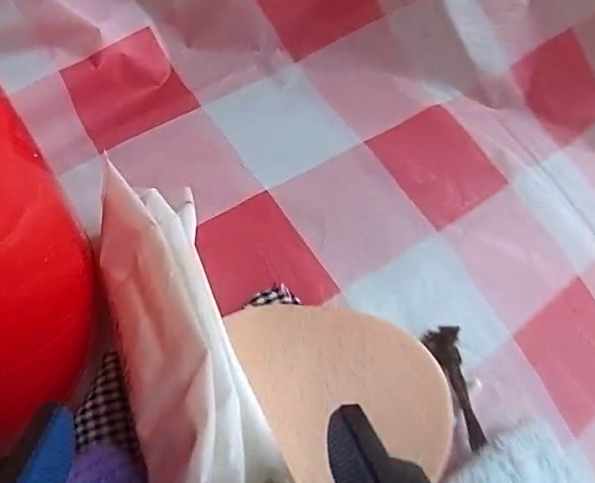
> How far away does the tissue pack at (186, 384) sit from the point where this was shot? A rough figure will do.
13cm
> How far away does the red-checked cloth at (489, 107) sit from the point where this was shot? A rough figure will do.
27cm
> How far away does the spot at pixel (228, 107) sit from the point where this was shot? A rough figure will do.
24cm
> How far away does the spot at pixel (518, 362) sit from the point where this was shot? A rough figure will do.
20cm
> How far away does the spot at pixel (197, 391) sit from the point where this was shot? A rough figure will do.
13cm
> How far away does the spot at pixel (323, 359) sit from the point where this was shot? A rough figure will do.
16cm
